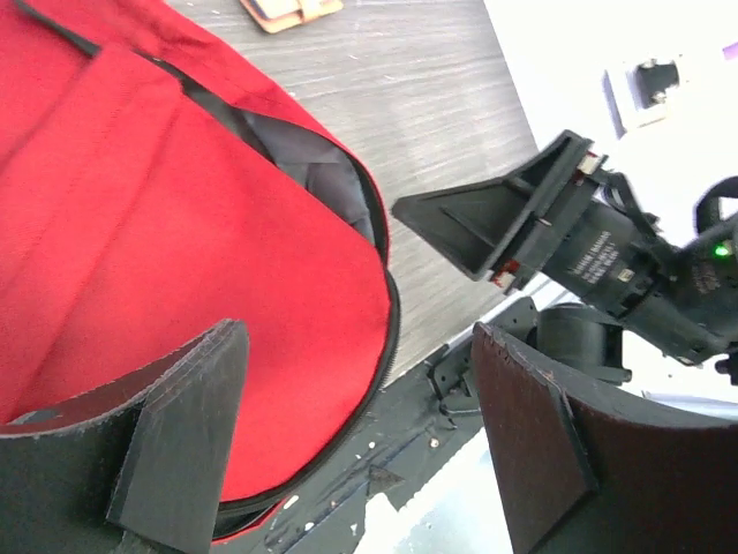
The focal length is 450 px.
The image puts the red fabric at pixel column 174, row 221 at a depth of 26.2 centimetres.
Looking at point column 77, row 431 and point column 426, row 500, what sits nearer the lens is point column 77, row 431.
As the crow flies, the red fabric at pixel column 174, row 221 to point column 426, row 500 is 34.9 centimetres.
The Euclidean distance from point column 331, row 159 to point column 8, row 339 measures 22.8 centimetres.
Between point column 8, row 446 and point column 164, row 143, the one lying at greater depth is point column 164, row 143.
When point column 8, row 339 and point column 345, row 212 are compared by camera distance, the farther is point column 345, row 212.
